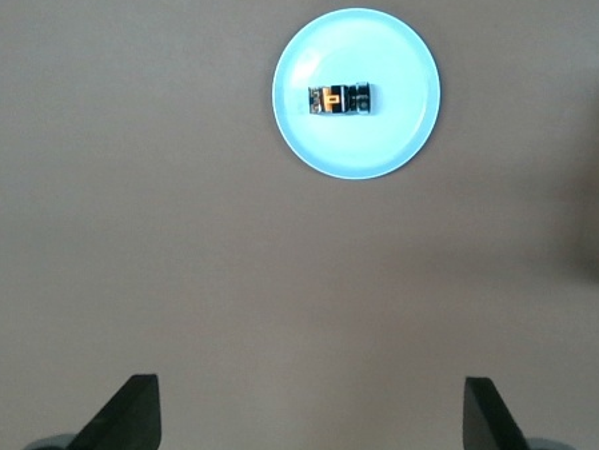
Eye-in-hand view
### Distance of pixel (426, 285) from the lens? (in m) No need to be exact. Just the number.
0.62

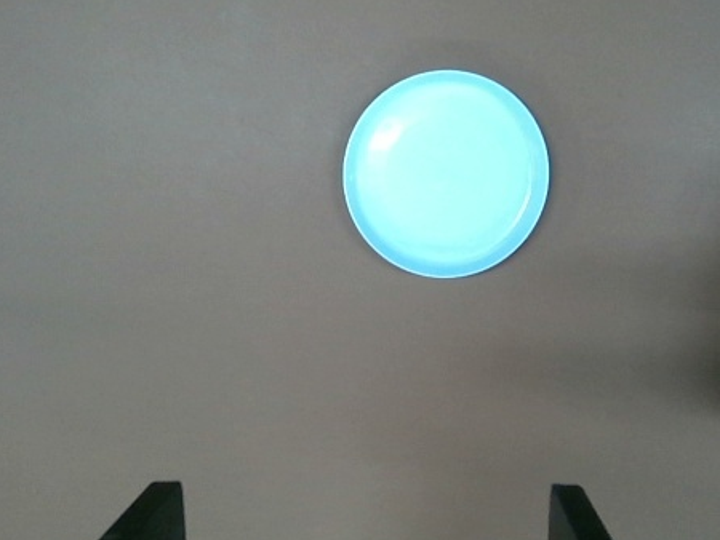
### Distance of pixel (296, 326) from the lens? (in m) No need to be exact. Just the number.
0.62

